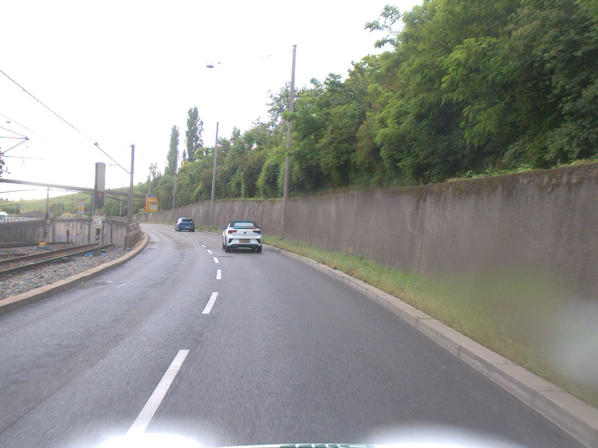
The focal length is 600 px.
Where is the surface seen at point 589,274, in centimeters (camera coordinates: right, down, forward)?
(348, 58, 725)

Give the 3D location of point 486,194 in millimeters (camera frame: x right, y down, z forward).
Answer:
(3364, -501, 10872)

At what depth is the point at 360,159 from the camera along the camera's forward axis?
86.5 feet

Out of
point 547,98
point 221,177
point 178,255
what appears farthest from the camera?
point 221,177

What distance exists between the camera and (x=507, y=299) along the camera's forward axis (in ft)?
29.5

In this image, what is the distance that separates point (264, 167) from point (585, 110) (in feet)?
119

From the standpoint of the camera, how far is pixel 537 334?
6.76 metres

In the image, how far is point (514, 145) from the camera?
1306 centimetres

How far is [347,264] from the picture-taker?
17437mm

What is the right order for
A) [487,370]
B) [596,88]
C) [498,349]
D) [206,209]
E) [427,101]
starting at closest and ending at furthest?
[487,370] → [498,349] → [596,88] → [427,101] → [206,209]

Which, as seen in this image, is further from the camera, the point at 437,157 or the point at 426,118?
the point at 426,118

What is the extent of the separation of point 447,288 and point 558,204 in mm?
3668

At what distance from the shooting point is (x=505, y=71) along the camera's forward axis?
12111 millimetres

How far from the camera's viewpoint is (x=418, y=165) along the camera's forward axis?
19951mm

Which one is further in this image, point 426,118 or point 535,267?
point 426,118

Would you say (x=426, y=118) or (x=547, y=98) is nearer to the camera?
(x=547, y=98)

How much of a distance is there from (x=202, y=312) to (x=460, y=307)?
13.9 ft

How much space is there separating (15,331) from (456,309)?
6.15 m

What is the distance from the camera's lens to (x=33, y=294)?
11.5m

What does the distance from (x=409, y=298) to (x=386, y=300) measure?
610mm

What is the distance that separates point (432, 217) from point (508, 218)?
13.3 feet

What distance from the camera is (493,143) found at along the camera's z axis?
15.3 metres

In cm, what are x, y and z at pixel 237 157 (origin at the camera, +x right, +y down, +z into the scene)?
(-708, -724, 6886)
